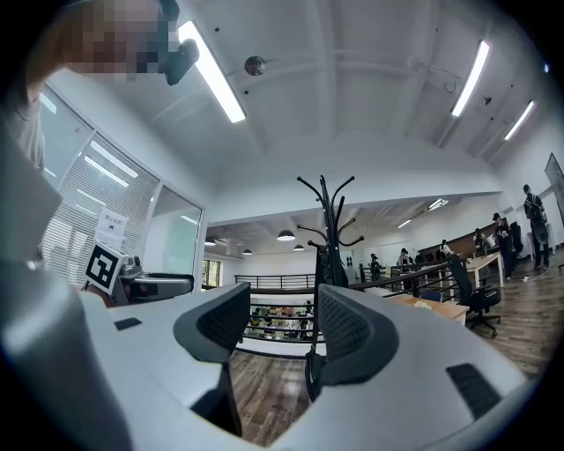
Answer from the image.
Question: How far are the surface at (204,127) and the surface at (204,108) from each other in metres?
Answer: About 0.4 m

Question: Which is the more faraway one, the surface at (189,140) or the surface at (204,108)?
Answer: The surface at (189,140)

Question: Tell me if the surface at (196,243) is beyond 5 m from the camera.
Answer: No

Question: Can you tell if the surface at (199,250) is closer to the camera than the surface at (231,164)?
Answer: Yes

Question: how far is the surface at (302,129) from the surface at (196,243) in real life
(in metres)
Answer: About 2.8 m

